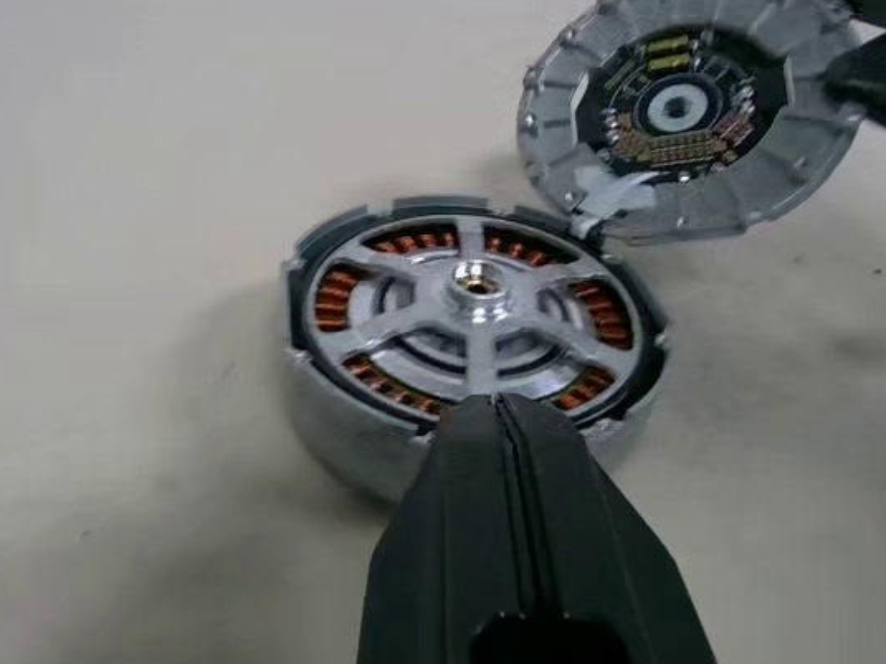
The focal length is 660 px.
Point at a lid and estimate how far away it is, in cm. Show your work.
Position in the image: (680, 119)
Endpoints: (519, 120), (823, 91)
Span in pixels = sqrt((823 - 519)^2 + (120 - 91)^2) = 305 px
Real span: about 7.9 cm
Depth = focal length * real span / span in pixels = 660 * 7.9 / 305 = 17.1 cm
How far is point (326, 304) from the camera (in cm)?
16.7
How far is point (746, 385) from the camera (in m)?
0.201
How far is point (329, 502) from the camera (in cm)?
15.8
